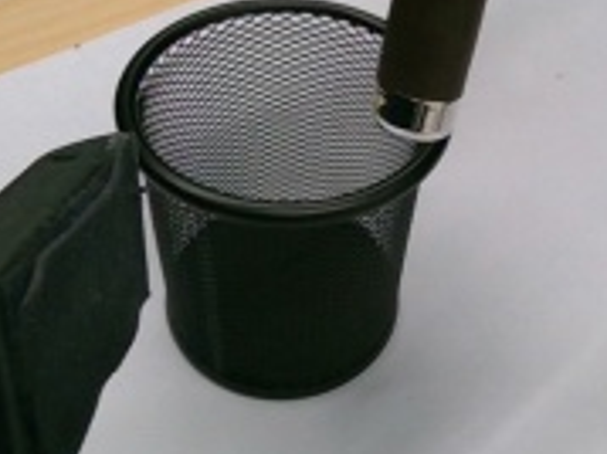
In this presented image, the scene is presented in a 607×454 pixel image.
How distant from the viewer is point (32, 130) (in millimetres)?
329

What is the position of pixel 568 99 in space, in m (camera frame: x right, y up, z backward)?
(0.131, 0.063, -0.350)

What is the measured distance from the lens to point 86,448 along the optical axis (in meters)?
0.238

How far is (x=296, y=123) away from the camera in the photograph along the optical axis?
0.256 m

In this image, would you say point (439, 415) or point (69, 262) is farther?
point (439, 415)

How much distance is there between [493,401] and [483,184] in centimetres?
10.2

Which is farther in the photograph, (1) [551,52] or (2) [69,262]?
(1) [551,52]

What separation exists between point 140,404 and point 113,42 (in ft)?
0.648

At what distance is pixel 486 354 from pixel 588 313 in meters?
0.045

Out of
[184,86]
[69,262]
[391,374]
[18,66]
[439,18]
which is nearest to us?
[69,262]

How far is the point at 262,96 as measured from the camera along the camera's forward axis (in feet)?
0.818

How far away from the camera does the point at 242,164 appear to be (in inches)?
10.42

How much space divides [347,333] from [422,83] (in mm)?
114

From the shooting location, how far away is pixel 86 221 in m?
0.087

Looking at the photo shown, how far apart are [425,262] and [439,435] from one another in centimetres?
7.0

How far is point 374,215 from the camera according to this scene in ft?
0.615

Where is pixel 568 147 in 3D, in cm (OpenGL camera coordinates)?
(12.2, 3.7, -32.8)

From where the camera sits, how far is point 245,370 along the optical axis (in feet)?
0.786

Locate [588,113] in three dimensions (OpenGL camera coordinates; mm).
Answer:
(138, 55, -343)

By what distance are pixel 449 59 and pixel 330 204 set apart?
0.053 metres

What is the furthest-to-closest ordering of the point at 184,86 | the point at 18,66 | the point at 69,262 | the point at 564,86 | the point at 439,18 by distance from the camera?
the point at 18,66 → the point at 564,86 → the point at 184,86 → the point at 439,18 → the point at 69,262

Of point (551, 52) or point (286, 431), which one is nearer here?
point (286, 431)

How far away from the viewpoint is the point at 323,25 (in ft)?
0.744
